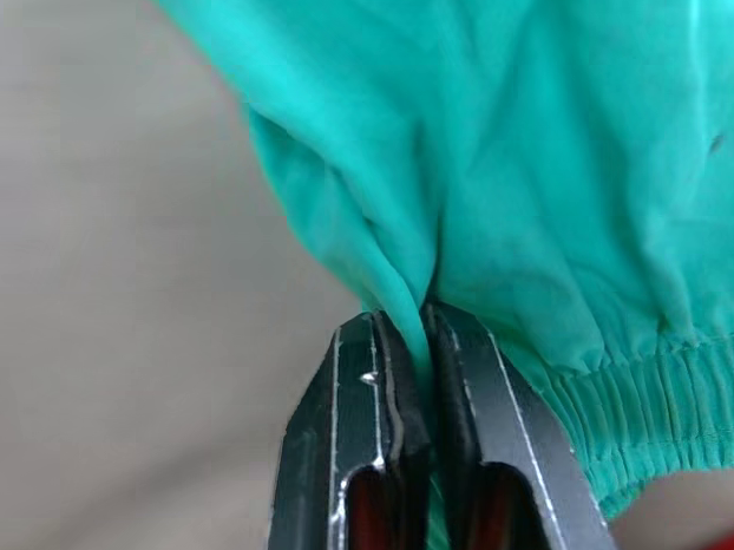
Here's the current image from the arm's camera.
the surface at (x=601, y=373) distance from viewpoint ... 0.094 m
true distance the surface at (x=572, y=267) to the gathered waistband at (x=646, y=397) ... 0.031 m
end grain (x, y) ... end grain not visible
